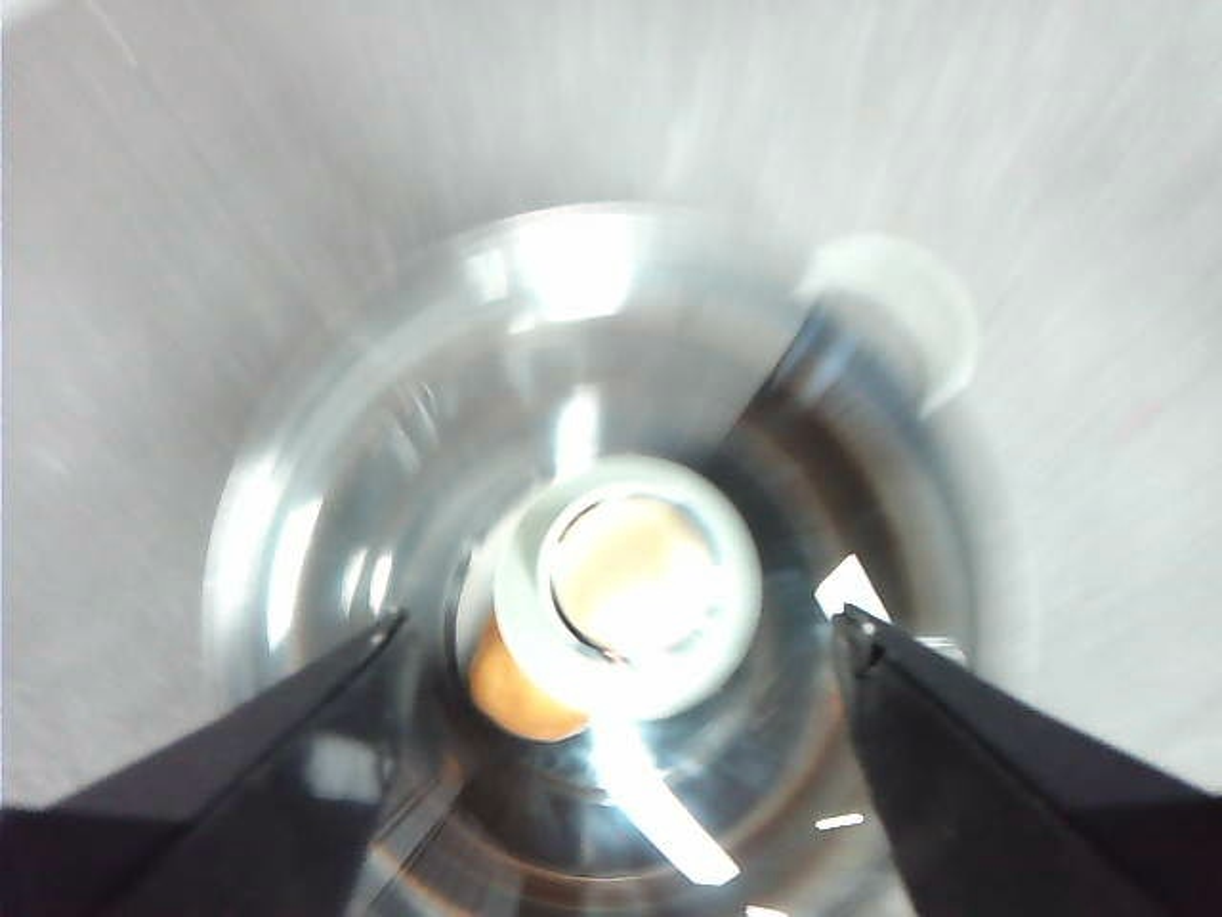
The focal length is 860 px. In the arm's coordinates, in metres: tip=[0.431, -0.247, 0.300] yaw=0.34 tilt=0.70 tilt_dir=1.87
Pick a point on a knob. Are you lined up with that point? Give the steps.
Knob: pixel (623, 610)
Where the gripper would land, going straight down: (612, 691)
Gap right in the image: about 0.002 m
Gap up in the image: about 0.018 m
Image right, in the arm's axes = (cos(yaw), sin(yaw)) = (cos(0.34), sin(0.34)) = (0.943, 0.333)
Image up, in the arm's axes = (-sin(yaw), cos(yaw)) = (-0.333, 0.943)
Move = gap right * image right + gap up * image up = 0.002 * (0.943, 0.333) + 0.018 * (-0.333, 0.943) = (-0.004, 0.018) m
New position = tip + move = (0.431, -0.247) + (-0.004, 0.018) = (0.427, -0.229) m
Length of the move = sqrt((-0.004)^2 + 0.018^2) = 0.018 m
Lined up (within 0.02 m)? 0.018 < 0.02, so yes
